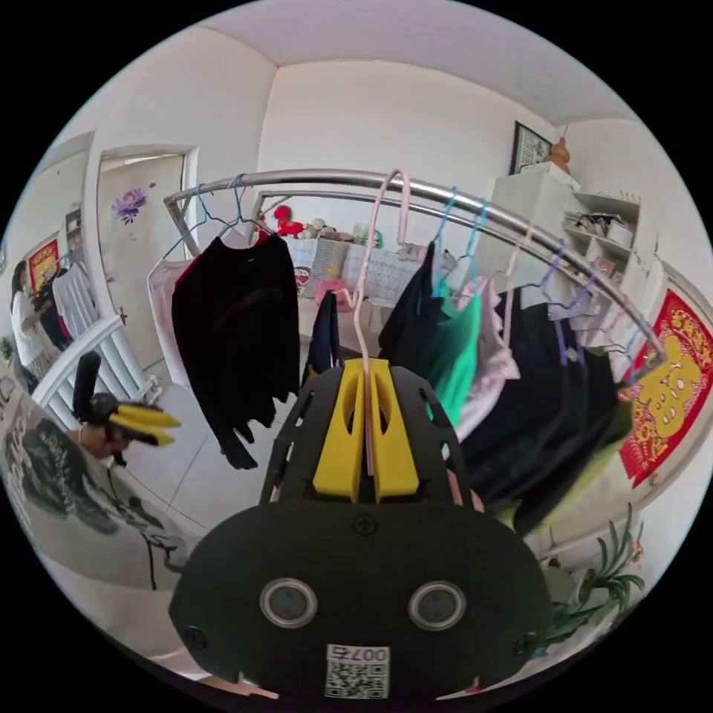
If I'm looking through this camera, how far away is the spot at pixel (395, 483)? No need to be exact. ~0.06 m
Please compare the spot at pixel (424, 429) and the spot at pixel (321, 523) and say which is nearer to the camera. the spot at pixel (321, 523)
Judging from the image, how far is the spot at pixel (339, 439) from the spot at pixel (321, 523)? No need to be exact. ~0.03 m
In three-dimensional space, how far apart are the spot at pixel (430, 469) and the spot at pixel (459, 270)? No need to be exact. ~2.17 m
Is the spot at pixel (401, 428) in front of the spot at pixel (459, 270), as seen from the camera? yes
What's the z-distance of the spot at pixel (339, 439) from the camera? No need to be exact. ~0.07 m
